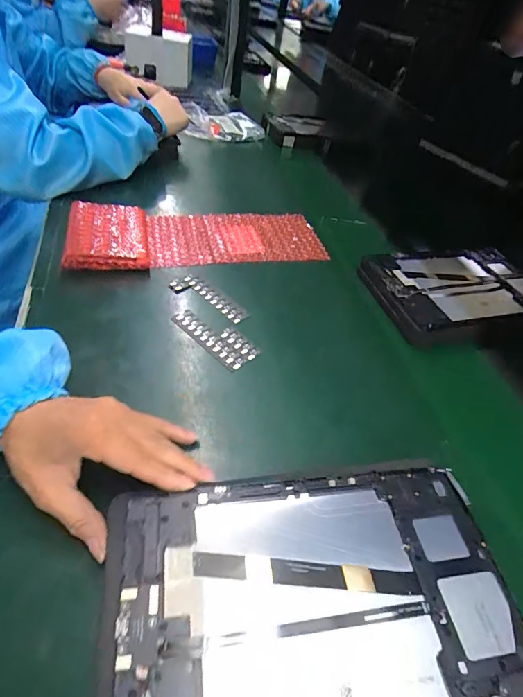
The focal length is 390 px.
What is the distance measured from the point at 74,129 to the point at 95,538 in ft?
1.808

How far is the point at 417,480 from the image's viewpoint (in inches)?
11.84

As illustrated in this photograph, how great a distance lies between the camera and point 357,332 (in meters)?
0.491

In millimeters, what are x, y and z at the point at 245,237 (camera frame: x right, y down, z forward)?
(-22, -156, 552)

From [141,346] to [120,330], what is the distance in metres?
0.032

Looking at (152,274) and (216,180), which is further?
(216,180)

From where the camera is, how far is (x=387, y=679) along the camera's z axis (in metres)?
0.217

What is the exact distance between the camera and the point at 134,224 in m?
0.515

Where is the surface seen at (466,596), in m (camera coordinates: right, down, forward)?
(0.129, 0.156, 0.248)

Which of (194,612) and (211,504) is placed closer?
(194,612)

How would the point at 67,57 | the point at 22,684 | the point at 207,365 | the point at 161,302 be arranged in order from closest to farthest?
the point at 22,684 → the point at 161,302 → the point at 207,365 → the point at 67,57

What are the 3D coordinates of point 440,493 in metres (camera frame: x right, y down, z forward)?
(0.135, 0.110, 0.298)

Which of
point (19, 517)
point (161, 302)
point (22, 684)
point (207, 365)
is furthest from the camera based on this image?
point (207, 365)

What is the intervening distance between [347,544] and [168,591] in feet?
0.383

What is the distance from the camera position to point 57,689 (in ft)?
0.724

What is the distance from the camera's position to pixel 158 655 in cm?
20.9

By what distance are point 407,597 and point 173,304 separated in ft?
1.144

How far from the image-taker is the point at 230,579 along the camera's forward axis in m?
0.239

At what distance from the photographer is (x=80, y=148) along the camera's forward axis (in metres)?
0.568

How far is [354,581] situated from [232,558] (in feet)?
0.254

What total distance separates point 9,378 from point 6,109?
436 mm

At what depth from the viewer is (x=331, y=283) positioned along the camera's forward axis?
19.83 inches

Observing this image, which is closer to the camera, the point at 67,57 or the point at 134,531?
the point at 134,531
